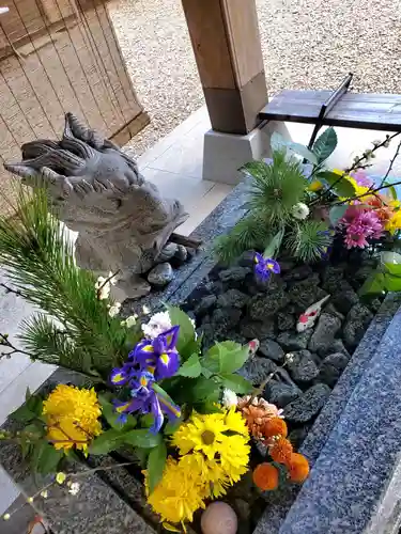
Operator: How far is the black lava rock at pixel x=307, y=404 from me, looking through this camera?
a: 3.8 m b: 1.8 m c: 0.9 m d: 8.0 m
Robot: b
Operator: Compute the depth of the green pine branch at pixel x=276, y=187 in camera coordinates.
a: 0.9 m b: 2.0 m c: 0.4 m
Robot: b
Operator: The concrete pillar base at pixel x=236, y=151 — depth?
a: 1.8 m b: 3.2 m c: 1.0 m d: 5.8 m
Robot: b
